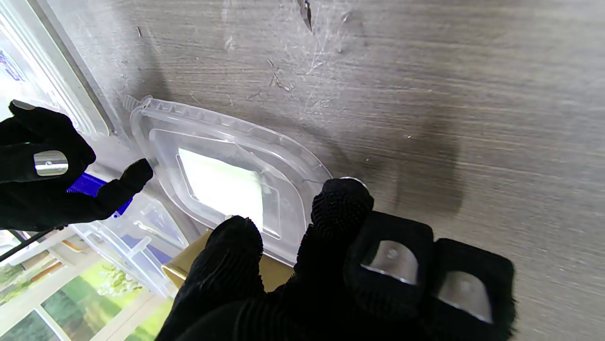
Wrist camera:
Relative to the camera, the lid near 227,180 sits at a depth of 22 cm.
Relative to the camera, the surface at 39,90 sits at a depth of 26 cm.
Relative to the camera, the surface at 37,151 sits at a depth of 15 cm.
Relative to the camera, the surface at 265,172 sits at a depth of 18 cm.
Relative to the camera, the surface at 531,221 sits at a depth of 10 cm.
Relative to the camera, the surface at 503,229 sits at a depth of 11 cm.
